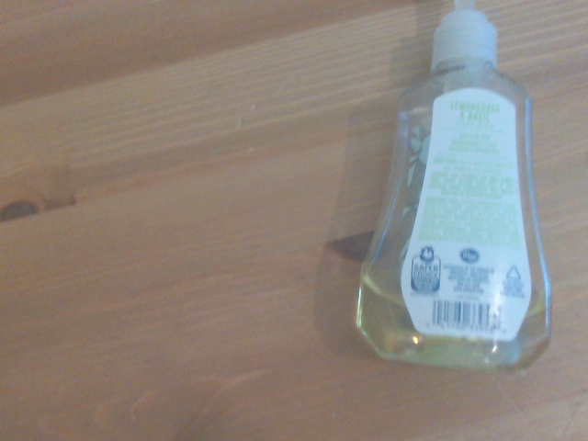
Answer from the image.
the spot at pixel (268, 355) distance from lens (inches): 8.4
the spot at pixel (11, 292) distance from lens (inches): 8.8
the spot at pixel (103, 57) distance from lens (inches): 9.8
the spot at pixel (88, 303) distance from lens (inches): 8.7
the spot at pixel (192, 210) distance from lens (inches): 9.0
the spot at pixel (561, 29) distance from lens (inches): 9.2
